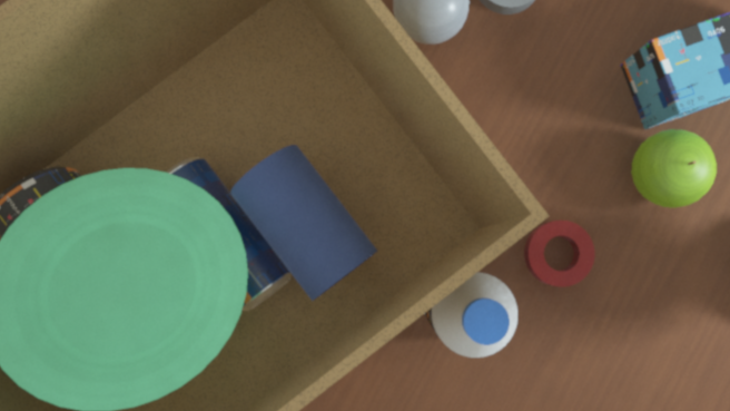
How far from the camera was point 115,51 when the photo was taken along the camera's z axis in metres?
0.535

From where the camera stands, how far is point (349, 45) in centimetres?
57.2

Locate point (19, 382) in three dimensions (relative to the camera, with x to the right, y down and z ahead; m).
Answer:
(-0.241, 0.124, 0.483)

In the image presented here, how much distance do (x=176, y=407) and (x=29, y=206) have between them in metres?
0.213

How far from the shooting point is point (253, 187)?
1.736ft

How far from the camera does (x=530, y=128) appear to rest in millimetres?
626

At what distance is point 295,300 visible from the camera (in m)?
0.617

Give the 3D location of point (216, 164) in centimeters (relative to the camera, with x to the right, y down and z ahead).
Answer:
(-13.6, -3.7, 62.8)

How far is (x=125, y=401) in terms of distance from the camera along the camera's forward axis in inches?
18.97

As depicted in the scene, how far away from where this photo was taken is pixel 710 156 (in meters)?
0.563

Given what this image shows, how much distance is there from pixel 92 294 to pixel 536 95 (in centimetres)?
41.8

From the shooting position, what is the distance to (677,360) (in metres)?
0.607

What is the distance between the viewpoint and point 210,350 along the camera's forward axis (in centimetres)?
50.1

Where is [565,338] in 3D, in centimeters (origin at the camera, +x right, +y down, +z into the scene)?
(18.3, 12.1, 61.1)
